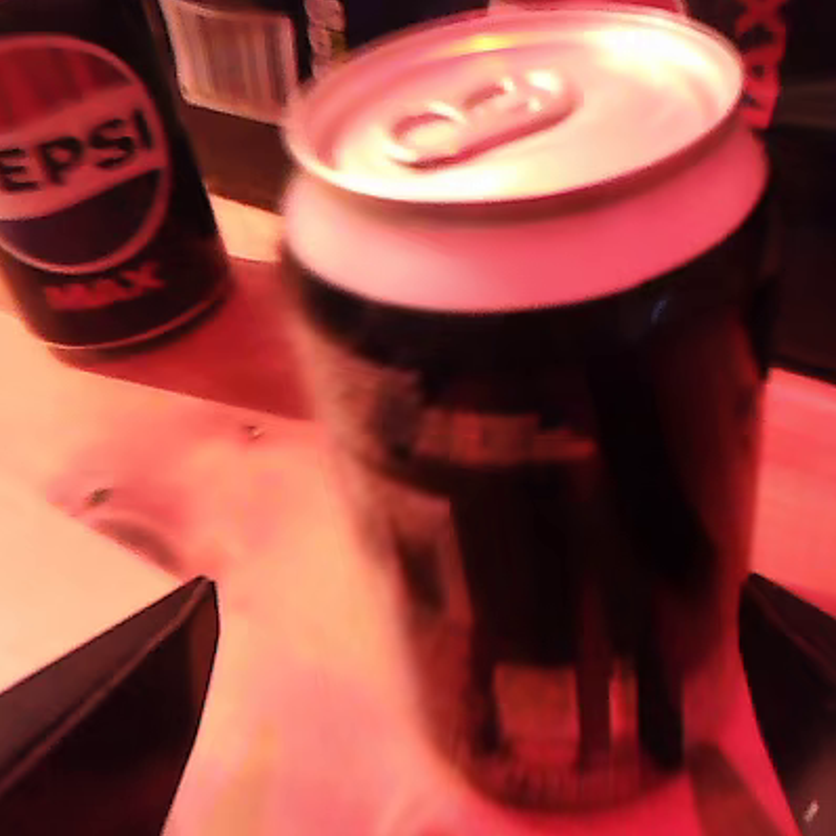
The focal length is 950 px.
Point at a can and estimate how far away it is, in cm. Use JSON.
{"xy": [530, 269], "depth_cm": 9.9}
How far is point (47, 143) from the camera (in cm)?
24.1
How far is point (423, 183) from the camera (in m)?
0.104
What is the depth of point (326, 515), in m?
0.224
